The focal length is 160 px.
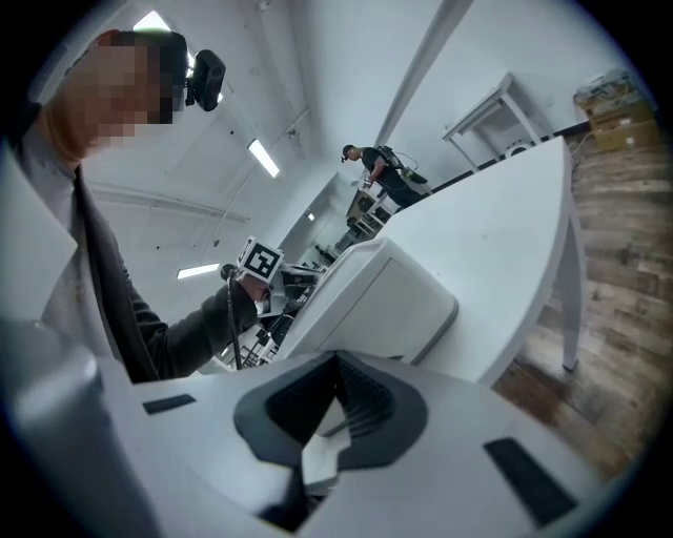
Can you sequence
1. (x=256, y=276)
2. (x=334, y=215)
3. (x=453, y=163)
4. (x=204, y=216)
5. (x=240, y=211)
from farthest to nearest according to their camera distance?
(x=334, y=215)
(x=240, y=211)
(x=204, y=216)
(x=453, y=163)
(x=256, y=276)

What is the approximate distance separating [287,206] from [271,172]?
1398mm

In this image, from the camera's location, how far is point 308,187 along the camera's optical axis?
408.3cm

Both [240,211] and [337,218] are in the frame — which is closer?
[240,211]

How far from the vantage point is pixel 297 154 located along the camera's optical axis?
3.626 metres

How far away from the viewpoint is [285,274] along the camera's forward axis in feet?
1.035

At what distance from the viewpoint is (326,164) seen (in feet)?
13.043

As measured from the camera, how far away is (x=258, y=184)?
3.437m

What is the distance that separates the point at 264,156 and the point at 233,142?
65.8 cm

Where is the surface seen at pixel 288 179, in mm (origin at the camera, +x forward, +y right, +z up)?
(4006, -1382, 2599)

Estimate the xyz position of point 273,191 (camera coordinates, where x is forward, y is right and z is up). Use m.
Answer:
(4.043, -1.804, 2.251)

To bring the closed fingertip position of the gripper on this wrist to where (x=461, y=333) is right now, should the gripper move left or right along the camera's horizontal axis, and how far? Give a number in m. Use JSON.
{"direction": "right", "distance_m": 0.106}

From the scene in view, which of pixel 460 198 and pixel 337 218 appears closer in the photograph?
pixel 460 198

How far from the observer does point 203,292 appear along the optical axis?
405.8cm

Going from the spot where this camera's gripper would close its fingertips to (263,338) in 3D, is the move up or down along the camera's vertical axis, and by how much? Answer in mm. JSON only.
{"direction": "down", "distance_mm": 1277}

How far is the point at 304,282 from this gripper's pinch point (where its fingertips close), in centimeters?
24.3

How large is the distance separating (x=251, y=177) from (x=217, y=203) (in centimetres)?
98.5

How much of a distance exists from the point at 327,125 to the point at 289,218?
8.178 ft

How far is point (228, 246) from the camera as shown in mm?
4168

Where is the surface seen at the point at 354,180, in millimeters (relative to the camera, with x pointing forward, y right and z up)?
(4019, 476, 2517)

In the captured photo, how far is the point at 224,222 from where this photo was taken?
11.139 ft

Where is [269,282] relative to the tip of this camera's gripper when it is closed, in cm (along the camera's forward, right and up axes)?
(18.2, -12.2, 3.2)

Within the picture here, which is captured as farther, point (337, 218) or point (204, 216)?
point (337, 218)

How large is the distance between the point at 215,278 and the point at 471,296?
552.2 centimetres

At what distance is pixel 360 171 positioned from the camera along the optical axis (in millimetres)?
3568

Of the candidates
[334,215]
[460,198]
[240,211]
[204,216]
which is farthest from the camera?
[334,215]

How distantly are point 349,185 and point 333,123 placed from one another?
2.007m
